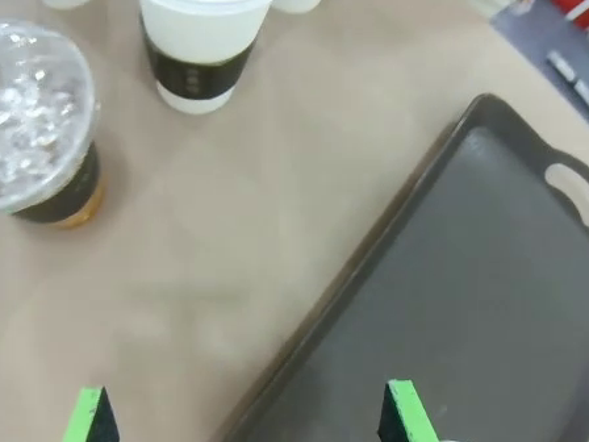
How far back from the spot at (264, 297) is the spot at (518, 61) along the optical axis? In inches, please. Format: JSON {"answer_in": 4.2}
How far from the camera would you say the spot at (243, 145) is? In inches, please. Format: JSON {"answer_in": 14.1}
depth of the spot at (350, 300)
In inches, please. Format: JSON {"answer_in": 13.7}
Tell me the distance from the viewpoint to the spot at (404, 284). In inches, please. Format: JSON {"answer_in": 14.3}
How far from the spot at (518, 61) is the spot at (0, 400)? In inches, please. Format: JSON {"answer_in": 22.1}
